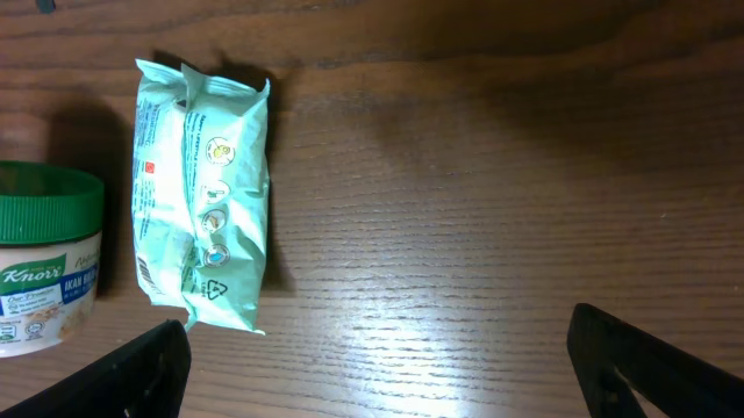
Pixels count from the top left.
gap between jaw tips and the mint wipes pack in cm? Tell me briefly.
The mint wipes pack lies roughly 11.5 cm from the fingertips.

